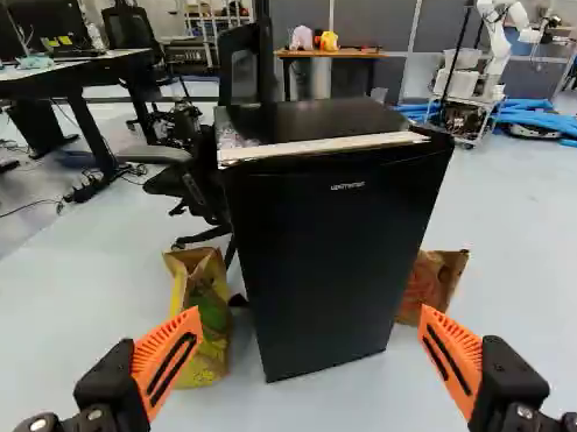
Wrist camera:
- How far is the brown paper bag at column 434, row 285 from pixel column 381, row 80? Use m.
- 2.820 metres.
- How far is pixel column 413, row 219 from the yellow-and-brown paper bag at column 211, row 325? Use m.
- 0.796 metres.
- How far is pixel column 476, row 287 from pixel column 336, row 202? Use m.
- 1.096 metres.
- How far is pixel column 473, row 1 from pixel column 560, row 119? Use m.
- 1.491 metres.
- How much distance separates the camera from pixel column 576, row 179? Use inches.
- 81.9 inches.
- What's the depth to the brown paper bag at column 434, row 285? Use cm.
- 102.6 centimetres.
